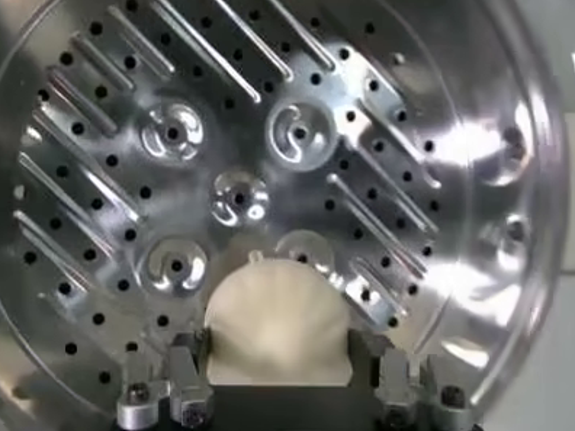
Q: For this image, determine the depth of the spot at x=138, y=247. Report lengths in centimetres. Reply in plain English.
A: Roughly 26.0 cm from the viewpoint.
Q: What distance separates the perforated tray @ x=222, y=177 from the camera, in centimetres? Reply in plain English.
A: Approximately 27.0 cm.
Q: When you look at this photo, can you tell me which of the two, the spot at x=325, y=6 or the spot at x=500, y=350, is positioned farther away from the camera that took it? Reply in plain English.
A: The spot at x=325, y=6, I'd say.
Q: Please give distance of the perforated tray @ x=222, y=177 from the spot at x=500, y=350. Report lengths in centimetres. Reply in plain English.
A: Just about 16.9 cm.
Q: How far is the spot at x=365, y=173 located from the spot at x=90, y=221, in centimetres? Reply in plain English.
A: About 16.1 cm.
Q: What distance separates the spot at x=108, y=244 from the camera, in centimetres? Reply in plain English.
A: 25.7 cm.
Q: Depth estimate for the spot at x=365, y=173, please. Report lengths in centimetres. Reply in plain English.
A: It's roughly 29.0 cm from the lens.
